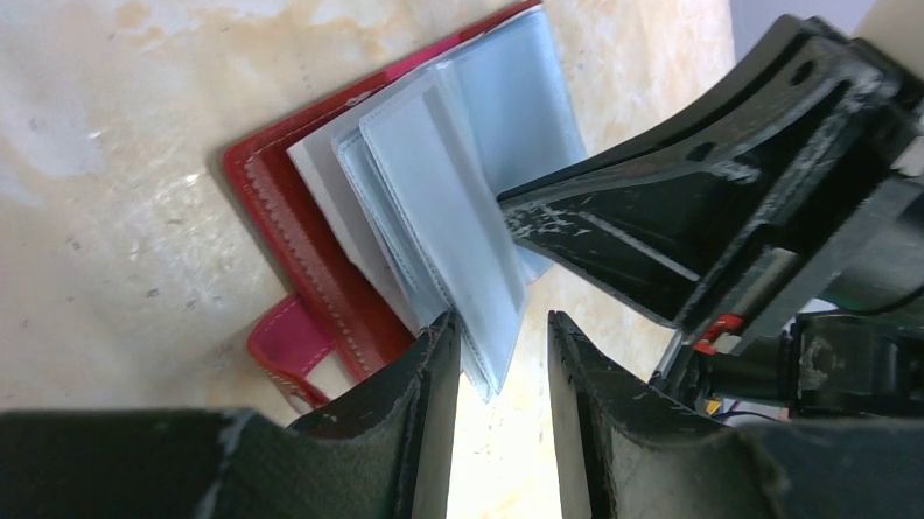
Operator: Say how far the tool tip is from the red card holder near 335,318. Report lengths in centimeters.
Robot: 4.8
